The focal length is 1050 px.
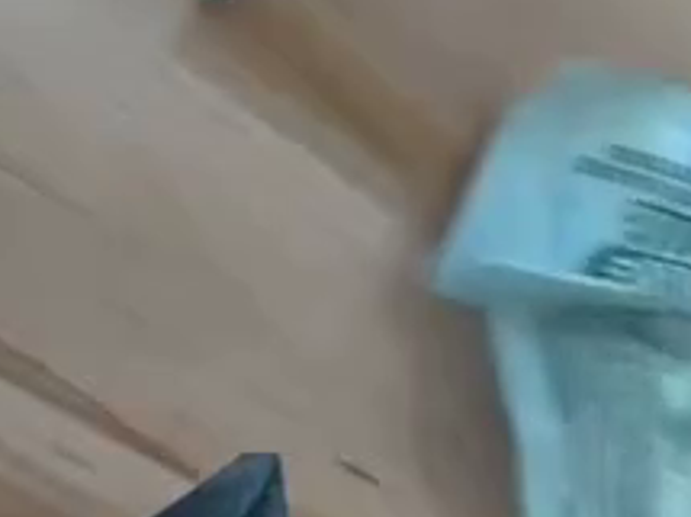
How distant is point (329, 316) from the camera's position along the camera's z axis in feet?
0.434

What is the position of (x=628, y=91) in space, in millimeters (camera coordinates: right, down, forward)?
(34, -20, 123)

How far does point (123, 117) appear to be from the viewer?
0.120 m

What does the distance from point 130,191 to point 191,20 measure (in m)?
0.021

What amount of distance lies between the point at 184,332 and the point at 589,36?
0.197 ft

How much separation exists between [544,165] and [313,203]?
2.8 cm

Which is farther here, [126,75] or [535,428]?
[535,428]

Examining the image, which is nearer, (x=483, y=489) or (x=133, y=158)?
(x=133, y=158)

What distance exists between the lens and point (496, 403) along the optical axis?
0.139m

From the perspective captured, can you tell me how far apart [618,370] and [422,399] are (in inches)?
1.04

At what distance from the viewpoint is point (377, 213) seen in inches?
5.00

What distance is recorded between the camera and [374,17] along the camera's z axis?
0.387 feet

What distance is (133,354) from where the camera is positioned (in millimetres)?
132

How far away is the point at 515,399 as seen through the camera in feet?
0.455

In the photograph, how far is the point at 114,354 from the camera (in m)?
0.132

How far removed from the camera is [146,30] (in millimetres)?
117

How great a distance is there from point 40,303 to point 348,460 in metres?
0.045

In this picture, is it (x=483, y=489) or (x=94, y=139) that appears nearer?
(x=94, y=139)

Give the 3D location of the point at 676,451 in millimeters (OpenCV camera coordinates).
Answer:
(47, 27, 144)

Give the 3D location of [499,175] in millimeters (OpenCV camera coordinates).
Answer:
(19, -10, 126)
